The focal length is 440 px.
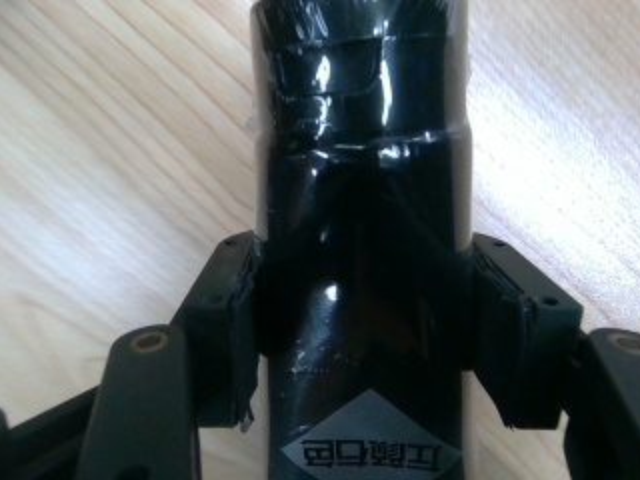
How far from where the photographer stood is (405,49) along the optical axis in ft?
0.21

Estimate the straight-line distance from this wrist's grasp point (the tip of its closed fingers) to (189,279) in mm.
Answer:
57

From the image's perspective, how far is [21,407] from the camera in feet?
0.50

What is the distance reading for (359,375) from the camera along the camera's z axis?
7.2cm

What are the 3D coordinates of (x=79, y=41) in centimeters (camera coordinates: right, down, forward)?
(-7.4, -6.1, 13.2)

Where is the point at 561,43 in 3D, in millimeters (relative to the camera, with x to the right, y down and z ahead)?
(64, -53, 115)

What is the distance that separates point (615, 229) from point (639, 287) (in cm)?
1.8

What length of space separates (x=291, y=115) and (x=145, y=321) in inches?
3.97

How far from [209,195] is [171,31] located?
0.162 ft

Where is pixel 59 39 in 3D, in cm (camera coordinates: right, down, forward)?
(-8.0, -6.2, 13.3)

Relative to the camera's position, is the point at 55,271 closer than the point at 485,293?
No

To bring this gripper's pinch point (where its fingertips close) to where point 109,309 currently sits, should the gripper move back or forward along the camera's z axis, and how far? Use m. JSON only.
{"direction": "forward", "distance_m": 0.030}

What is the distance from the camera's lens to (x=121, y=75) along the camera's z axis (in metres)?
0.13

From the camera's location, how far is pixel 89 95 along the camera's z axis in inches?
5.28

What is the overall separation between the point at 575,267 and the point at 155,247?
0.12 m

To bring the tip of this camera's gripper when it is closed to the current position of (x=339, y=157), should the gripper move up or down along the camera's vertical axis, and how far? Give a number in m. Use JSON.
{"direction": "up", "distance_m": 0.019}

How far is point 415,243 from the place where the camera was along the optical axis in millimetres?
69

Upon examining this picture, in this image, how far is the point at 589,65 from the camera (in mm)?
114

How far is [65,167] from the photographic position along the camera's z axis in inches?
5.44

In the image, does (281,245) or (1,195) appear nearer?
(281,245)

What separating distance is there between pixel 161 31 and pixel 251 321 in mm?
98

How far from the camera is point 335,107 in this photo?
66mm

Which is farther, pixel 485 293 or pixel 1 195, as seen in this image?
pixel 1 195

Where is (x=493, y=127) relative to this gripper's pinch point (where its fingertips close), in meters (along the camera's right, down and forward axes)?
(0.038, -0.038, 0.007)

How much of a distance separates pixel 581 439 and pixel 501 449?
7.2 centimetres
